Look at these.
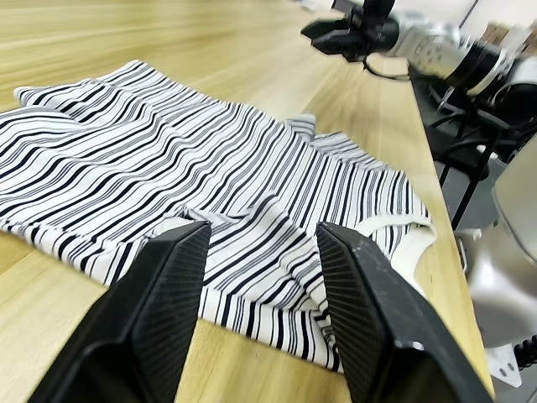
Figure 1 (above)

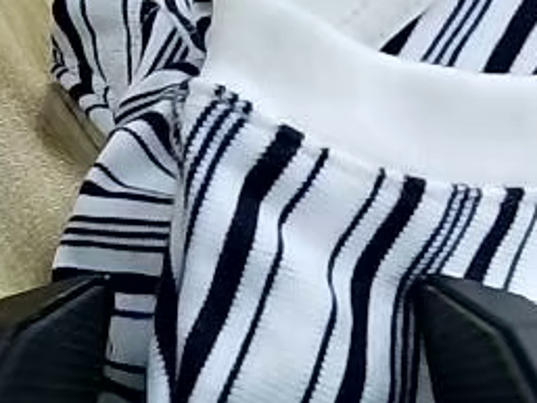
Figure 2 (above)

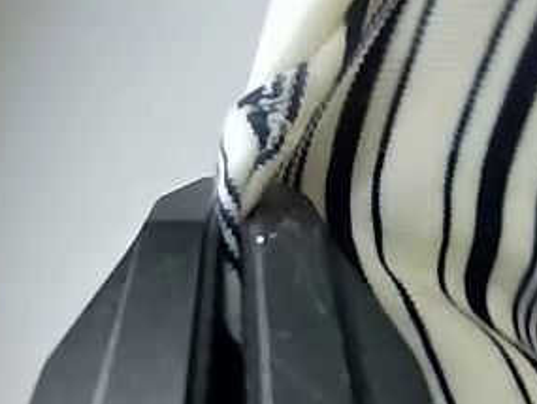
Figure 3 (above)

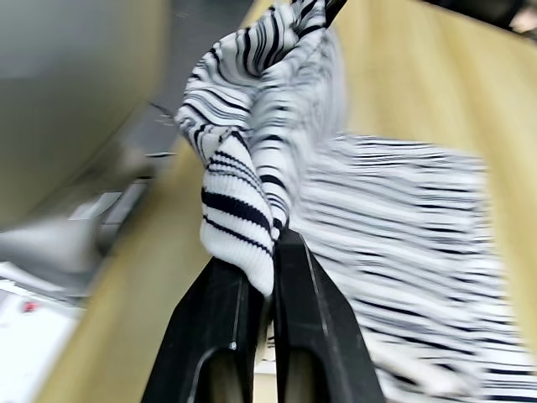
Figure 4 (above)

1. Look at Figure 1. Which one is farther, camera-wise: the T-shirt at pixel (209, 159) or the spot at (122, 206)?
the T-shirt at pixel (209, 159)
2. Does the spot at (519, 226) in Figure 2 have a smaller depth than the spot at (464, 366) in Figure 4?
yes
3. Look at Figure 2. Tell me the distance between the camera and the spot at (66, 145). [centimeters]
15.0 cm
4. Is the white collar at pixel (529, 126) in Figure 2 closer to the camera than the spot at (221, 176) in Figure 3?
no
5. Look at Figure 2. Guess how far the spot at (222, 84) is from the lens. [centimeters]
10.1 cm
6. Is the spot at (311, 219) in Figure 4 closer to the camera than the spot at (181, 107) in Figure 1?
yes
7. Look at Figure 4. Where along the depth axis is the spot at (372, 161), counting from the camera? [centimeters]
24.7 cm
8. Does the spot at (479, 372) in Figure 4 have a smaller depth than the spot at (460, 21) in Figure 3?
no
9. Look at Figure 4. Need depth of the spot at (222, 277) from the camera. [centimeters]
6.0 cm
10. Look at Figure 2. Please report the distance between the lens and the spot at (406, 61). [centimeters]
10.3 cm
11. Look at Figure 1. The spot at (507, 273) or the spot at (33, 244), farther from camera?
the spot at (507, 273)
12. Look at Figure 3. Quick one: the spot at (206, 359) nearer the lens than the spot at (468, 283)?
yes
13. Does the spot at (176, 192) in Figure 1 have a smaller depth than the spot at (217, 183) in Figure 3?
no
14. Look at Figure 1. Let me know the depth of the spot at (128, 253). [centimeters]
16.1 cm
